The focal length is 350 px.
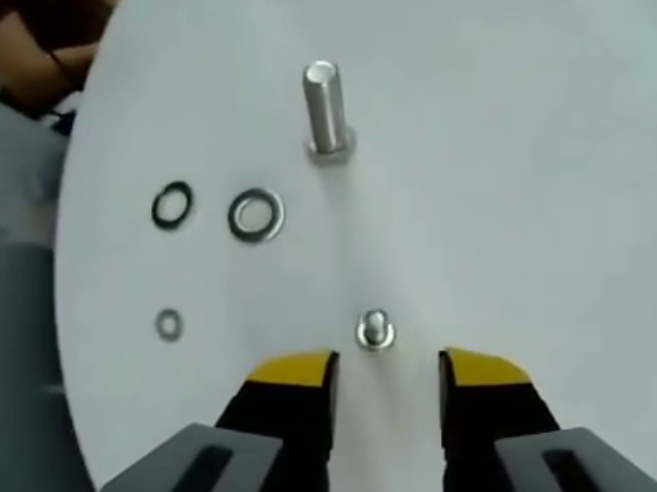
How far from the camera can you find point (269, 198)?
0.213 metres

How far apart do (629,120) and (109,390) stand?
448 mm

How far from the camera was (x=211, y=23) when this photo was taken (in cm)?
29.0

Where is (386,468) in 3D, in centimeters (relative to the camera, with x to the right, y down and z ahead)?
(2.5, 11.8, 15.5)

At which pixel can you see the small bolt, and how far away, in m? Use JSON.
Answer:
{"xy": [374, 328], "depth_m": 0.180}

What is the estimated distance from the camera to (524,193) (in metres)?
0.194

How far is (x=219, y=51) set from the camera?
10.67 inches

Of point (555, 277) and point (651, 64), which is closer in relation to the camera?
point (555, 277)

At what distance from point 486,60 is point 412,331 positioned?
22.2 centimetres

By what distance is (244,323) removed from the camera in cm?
19.0

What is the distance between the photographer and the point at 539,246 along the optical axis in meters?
0.182

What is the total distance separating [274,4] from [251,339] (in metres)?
0.311

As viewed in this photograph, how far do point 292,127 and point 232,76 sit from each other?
3.25 inches

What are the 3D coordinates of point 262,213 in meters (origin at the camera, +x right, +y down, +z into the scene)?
(-0.040, -0.019, 0.210)

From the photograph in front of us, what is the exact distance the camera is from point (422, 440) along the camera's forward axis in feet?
0.518

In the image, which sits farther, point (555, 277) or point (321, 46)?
point (321, 46)

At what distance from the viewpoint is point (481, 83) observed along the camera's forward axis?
0.746 feet

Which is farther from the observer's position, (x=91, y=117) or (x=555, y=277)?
(x=91, y=117)
